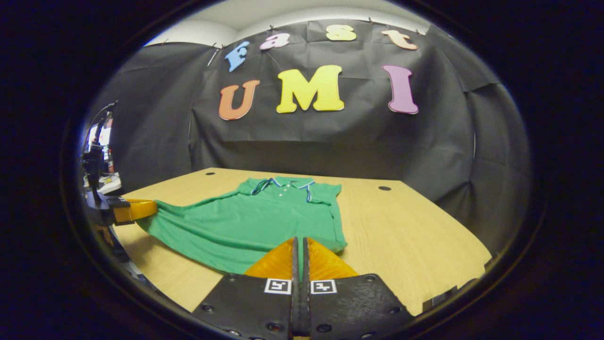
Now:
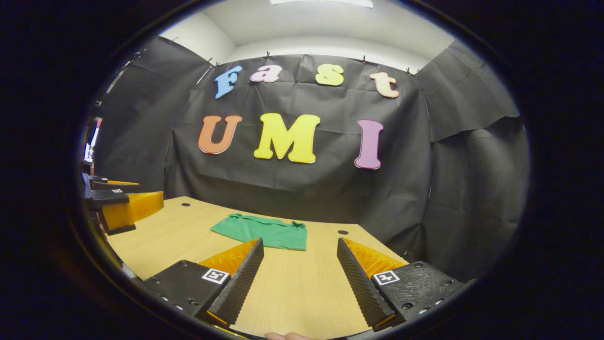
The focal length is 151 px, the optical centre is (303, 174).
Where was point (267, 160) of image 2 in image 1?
[291, 114]
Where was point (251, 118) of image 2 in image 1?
[268, 79]
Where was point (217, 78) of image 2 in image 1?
[227, 56]
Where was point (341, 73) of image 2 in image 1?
[352, 31]
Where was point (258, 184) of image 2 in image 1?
[285, 141]
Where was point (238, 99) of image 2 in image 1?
[252, 67]
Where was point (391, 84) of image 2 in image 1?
[406, 39]
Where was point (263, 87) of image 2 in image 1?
[275, 51]
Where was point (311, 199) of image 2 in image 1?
[346, 152]
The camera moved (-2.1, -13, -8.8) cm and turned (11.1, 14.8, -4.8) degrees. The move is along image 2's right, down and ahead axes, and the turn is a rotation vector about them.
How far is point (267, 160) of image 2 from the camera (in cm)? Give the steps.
In image 1: (291, 114)
Lens distortion: too large to triangulate
Depth by eye ≈ 82.9 cm
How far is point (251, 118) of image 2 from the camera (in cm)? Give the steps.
In image 1: (268, 79)
Lens distortion: too large to triangulate
Depth by eye ≈ 85.2 cm
